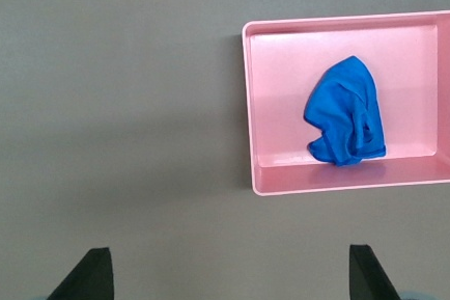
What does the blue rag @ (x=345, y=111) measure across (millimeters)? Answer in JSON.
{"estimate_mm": 115}
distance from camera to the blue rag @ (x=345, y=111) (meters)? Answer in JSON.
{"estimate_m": 0.621}
